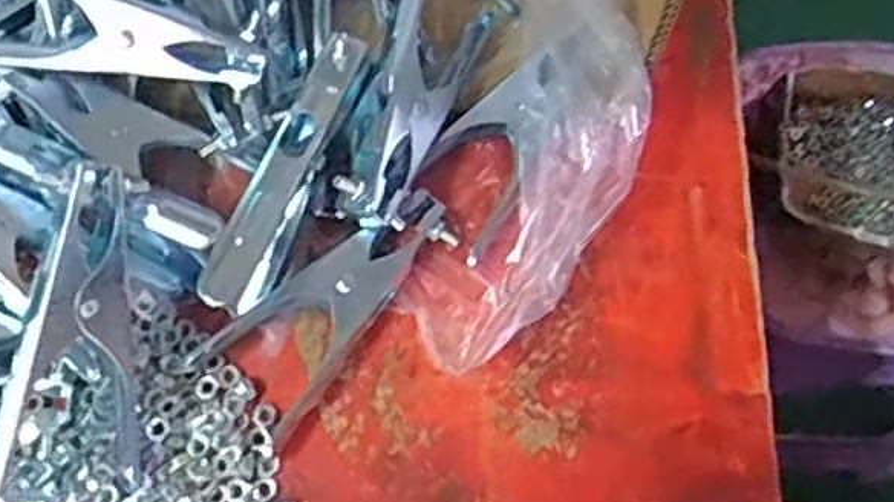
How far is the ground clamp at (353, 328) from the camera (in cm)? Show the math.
Edge pixels: (206, 358), (456, 124)
Physical size: about 16.2 cm
Size in pixels = sqrt((456 - 206)^2 + (358 - 124)^2) = 342 px
Focal length: about 930 px
Depth = focal length * physical size / size in pixels = 930 * 16.2 / 342 = 44.1 cm
